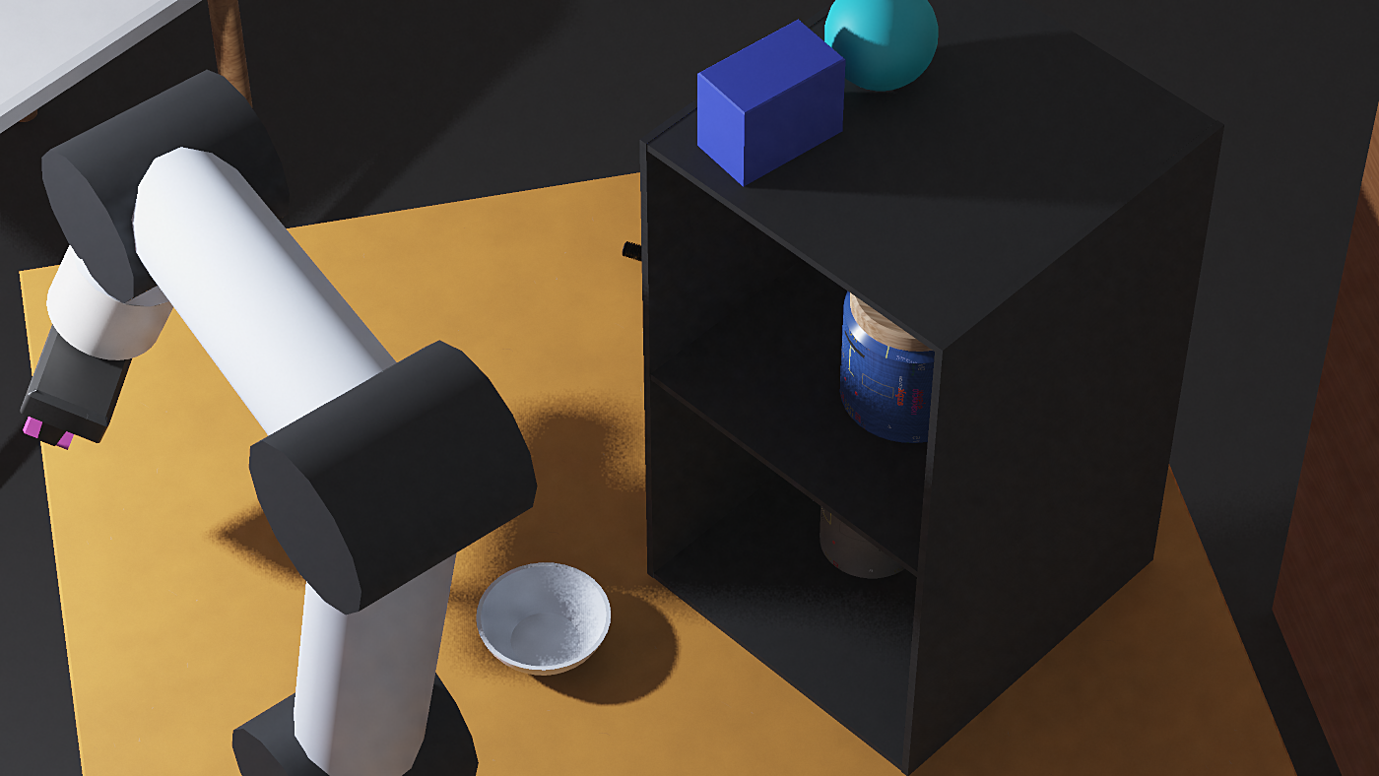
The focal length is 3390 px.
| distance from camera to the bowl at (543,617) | 226 centimeters |
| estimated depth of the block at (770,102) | 192 centimeters |
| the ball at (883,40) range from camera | 195 centimeters |
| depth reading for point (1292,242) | 349 centimeters |
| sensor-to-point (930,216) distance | 194 centimeters |
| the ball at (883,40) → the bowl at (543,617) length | 51 centimeters |
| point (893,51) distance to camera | 196 centimeters |
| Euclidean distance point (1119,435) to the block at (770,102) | 36 centimeters |
